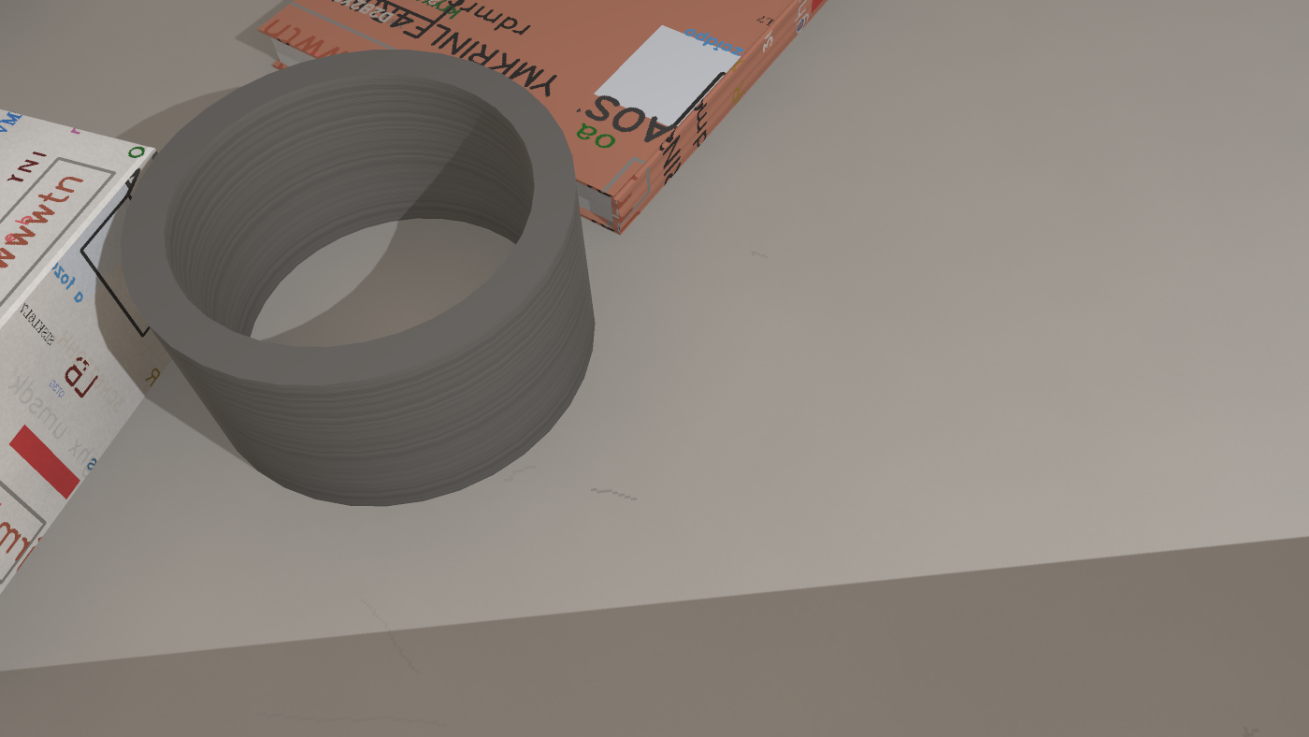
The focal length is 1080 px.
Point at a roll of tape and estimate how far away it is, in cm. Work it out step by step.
Location: (328, 185)
Endpoints: (326, 57), (386, 505)
Size in pixels = sqrt((386 - 326)^2 + (505 - 57)^2) = 452 px
Physical size: about 10.3 cm
Distance from the camera = focal length * physical size / size in pixels = 1080 * 10.3 / 452 = 24.6 cm
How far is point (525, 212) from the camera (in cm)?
26.0
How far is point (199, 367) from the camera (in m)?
0.203
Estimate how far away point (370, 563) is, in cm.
22.9
